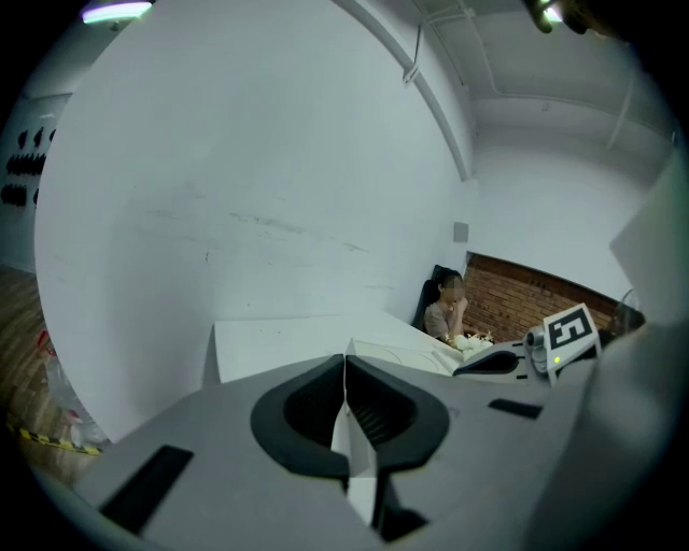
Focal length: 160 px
1. Compare the depth of the spot at 208,230 and the spot at 363,165. Which is farther?
spot at 363,165
2. Depth estimate for the spot at 289,347, please. (Unit: inches) No need to be exact.
15
3. The spot at 411,203 is further than the spot at 298,180 by how much? (Unit: inches) No need to be exact.
16
4. Along the optical axis, what's the offset from the spot at 449,358 to the spot at 453,229? (Unit: inches) No need to be exact.
37
5. From the spot at 208,230, how far is the spot at 289,347? (Unit: inches) No need to be exact.
14
6. How far is it from the spot at 453,229 over to the spot at 411,203? (Unit: inches) No need to be exact.
40
